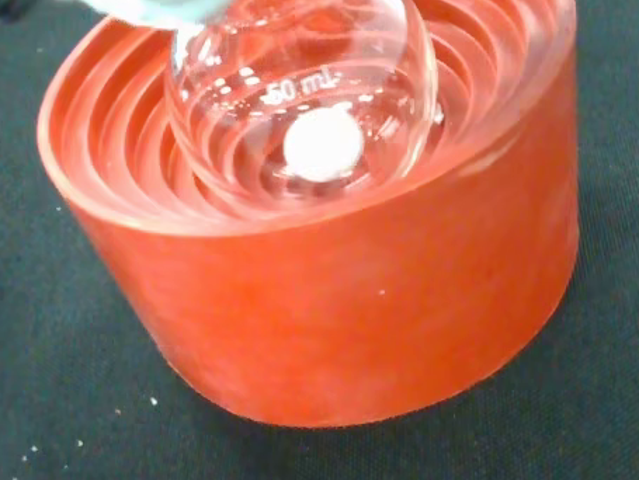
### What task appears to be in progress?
Handling laboratory glassware

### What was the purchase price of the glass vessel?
The price of the glass vessel cannot be determined from the photo.

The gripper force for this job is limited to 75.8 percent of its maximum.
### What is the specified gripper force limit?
75.8 percent of maximum

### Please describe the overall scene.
A clear, rounded glass vessel containing something white rests in a red-orange holder with concentric ridges. The holder stands on a dark surface with a few small pale specks scattered on it. Part of a pale bluish-green object is visible at the top edge of the view.

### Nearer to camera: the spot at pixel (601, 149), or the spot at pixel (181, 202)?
spot at pixel (181, 202)

